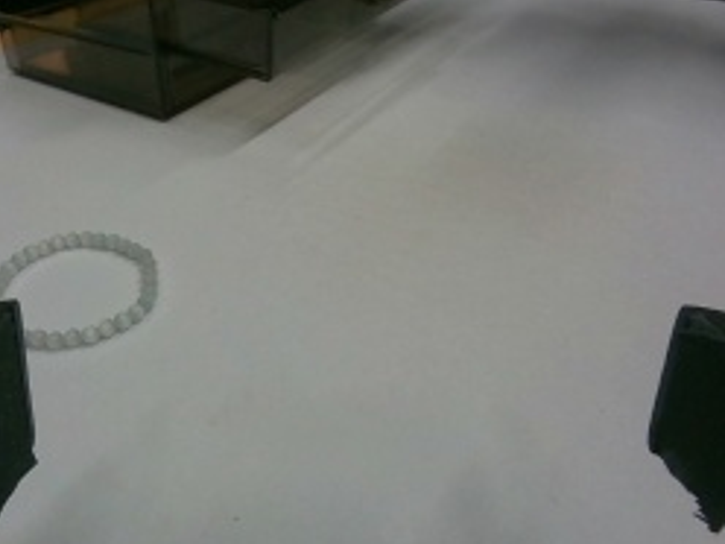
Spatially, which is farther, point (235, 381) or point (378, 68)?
point (378, 68)

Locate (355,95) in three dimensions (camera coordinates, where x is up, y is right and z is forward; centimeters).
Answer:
(10.1, -0.5, 37.1)

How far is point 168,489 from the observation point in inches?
6.25

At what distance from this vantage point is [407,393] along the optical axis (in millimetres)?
194

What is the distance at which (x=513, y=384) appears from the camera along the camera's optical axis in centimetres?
20.1

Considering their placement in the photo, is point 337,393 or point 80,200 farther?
point 80,200

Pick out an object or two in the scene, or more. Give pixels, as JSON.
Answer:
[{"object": "bead bracelet", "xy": [77, 291]}]

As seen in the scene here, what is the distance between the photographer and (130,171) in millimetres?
289

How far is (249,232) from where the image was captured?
0.839 feet

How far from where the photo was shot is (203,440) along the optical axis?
173mm

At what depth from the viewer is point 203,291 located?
224 mm

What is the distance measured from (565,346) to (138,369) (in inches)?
5.45

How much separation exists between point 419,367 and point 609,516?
66 mm

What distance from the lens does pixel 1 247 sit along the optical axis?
0.776ft

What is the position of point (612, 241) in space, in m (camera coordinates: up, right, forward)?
(0.012, 0.098, 0.268)

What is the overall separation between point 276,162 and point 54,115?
13.5 cm

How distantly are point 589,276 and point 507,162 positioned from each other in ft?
0.29

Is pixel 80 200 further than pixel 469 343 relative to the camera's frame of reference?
Yes
